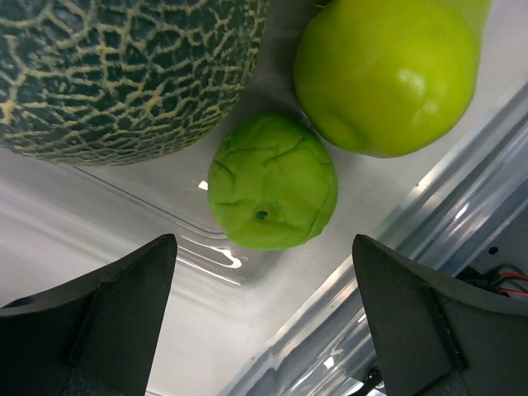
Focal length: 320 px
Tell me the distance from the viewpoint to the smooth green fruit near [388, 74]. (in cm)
11.2 centimetres.
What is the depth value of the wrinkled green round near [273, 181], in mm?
The depth is 135 millimetres.
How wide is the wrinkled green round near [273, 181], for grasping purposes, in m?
I'd say 0.060 metres.
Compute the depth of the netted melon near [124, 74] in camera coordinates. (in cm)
7.3 centimetres.
